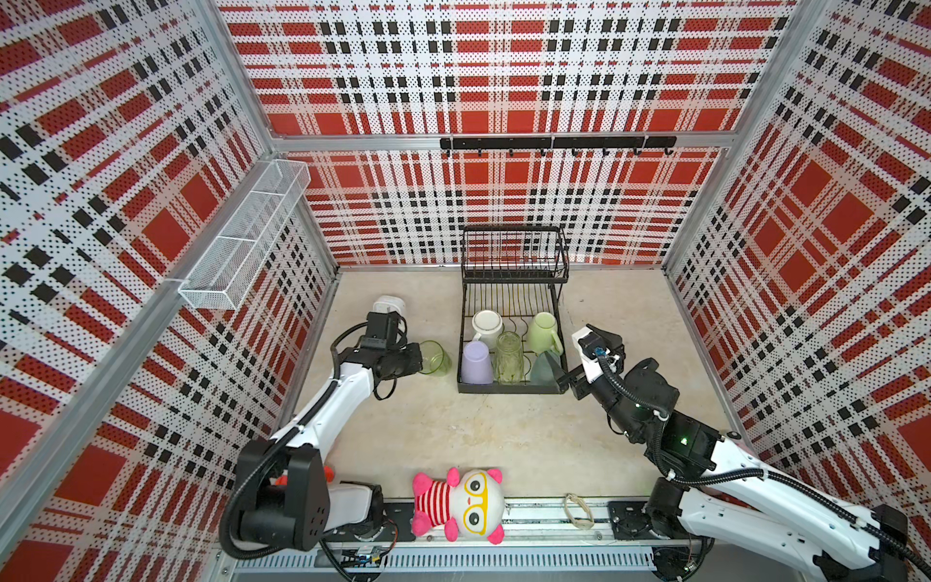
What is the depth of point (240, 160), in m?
0.825
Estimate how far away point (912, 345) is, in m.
0.558
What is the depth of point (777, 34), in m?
0.758
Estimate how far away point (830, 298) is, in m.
0.687
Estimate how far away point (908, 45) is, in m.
0.562
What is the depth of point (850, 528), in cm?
42.3
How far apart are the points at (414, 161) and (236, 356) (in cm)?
65.4
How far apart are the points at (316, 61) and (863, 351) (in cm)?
122.6
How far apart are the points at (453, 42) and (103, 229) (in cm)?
71.0
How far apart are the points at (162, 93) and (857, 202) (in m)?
1.251
